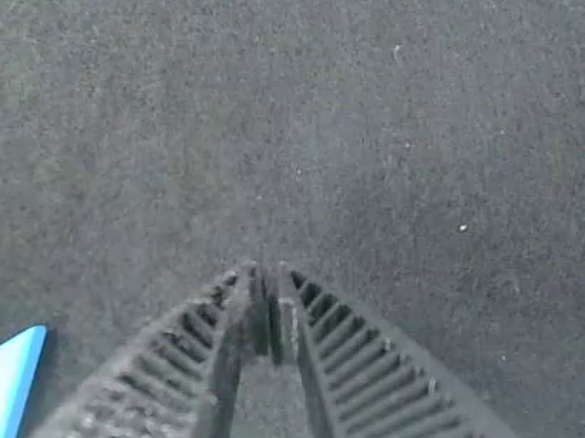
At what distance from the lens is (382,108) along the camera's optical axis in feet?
0.514

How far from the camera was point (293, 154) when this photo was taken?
158 millimetres

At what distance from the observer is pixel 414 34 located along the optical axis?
0.157 meters

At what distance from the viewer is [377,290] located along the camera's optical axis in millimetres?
154

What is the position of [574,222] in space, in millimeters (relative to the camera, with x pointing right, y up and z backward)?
(67, -1, -151)

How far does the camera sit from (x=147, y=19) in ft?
0.533

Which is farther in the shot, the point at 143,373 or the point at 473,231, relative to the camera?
the point at 473,231

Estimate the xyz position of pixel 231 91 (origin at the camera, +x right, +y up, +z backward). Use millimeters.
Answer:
(-15, 32, -160)

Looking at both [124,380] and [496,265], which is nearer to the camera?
[124,380]

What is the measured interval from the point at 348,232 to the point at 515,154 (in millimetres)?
45

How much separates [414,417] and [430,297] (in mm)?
65

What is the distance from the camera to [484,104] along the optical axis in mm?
155

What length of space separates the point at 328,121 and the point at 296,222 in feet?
0.085

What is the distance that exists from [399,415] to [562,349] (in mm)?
76

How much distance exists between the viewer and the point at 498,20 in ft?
0.510

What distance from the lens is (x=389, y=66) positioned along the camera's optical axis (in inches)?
6.18

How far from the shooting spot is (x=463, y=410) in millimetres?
89

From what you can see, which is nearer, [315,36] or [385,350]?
[385,350]

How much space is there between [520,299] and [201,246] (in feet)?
0.253

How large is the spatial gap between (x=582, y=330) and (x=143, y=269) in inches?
4.14

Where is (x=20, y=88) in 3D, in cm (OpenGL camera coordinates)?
(-6.8, 3.3, -16.4)
